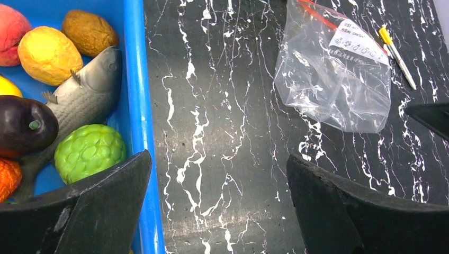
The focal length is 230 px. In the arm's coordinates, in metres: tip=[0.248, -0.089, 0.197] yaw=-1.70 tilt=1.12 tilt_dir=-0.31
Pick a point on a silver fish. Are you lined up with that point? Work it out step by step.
Silver fish: at (83, 100)
Where the gripper would land if it went straight down: (173, 168)
Offset right in the picture ≈ -0.112 m
Offset up in the picture ≈ 0.072 m
Picture right, in the arm's axes = (cos(yaw), sin(yaw)) = (cos(-1.70), sin(-1.70)) = (-0.129, -0.992)
Picture up, in the arm's axes = (-sin(yaw), cos(yaw)) = (0.992, -0.129)
Move = offset right * picture right + offset up * picture up = -0.112 * (-0.129, -0.992) + 0.072 * (0.992, -0.129) = (0.086, 0.102) m
New position = tip + move = (0.248, -0.089) + (0.086, 0.102) = (0.334, 0.013) m
Distance to move = sqrt(0.086^2 + 0.102^2) = 0.133 m
Lined up (within 0.02 m)? 0.133 >= 0.02, so no
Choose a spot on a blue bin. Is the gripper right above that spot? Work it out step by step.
Blue bin: at (128, 29)
Where the gripper would land if it went straight down: (173, 168)
Offset right in the picture ≈ -0.066 m
Offset up in the picture ≈ 0.121 m
Picture right, in the arm's axes = (cos(yaw), sin(yaw)) = (cos(-1.70), sin(-1.70)) = (-0.129, -0.992)
Picture up, in the arm's axes = (-sin(yaw), cos(yaw)) = (0.992, -0.129)
Move = offset right * picture right + offset up * picture up = -0.066 * (-0.129, -0.992) + 0.121 * (0.992, -0.129) = (0.129, 0.050) m
New position = tip + move = (0.248, -0.089) + (0.129, 0.050) = (0.377, -0.039) m
Distance to move = sqrt(0.129^2 + 0.050^2) = 0.138 m
Lined up (within 0.02 m)? 0.138 >= 0.02, so no
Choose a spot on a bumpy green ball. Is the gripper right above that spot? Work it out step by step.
Bumpy green ball: at (91, 150)
Where the gripper would land if it went straight down: (173, 168)
Offset right in the picture ≈ -0.092 m
Offset up in the picture ≈ 0.013 m
Picture right, in the arm's axes = (cos(yaw), sin(yaw)) = (cos(-1.70), sin(-1.70)) = (-0.129, -0.992)
Picture up, in the arm's axes = (-sin(yaw), cos(yaw)) = (0.992, -0.129)
Move = offset right * picture right + offset up * picture up = -0.092 * (-0.129, -0.992) + 0.013 * (0.992, -0.129) = (0.025, 0.090) m
New position = tip + move = (0.248, -0.089) + (0.025, 0.090) = (0.273, 0.001) m
Distance to move = sqrt(0.025^2 + 0.090^2) = 0.093 m
Lined up (within 0.02 m)? 0.093 >= 0.02, so no
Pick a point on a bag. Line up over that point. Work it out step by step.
Bag: at (332, 78)
Where the gripper would land if it went straight down: (173, 168)
Offset right in the picture ≈ 0.304 m
Offset up in the picture ≈ 0.184 m
Picture right, in the arm's axes = (cos(yaw), sin(yaw)) = (cos(-1.70), sin(-1.70)) = (-0.129, -0.992)
Picture up, in the arm's axes = (-sin(yaw), cos(yaw)) = (0.992, -0.129)
Move = offset right * picture right + offset up * picture up = 0.304 * (-0.129, -0.992) + 0.184 * (0.992, -0.129) = (0.143, -0.325) m
New position = tip + move = (0.248, -0.089) + (0.143, -0.325) = (0.391, -0.414) m
Distance to move = sqrt(0.143^2 + (-0.325)^2) = 0.355 m
Lined up already (within 0.02 m)? 0.355 >= 0.02, so no
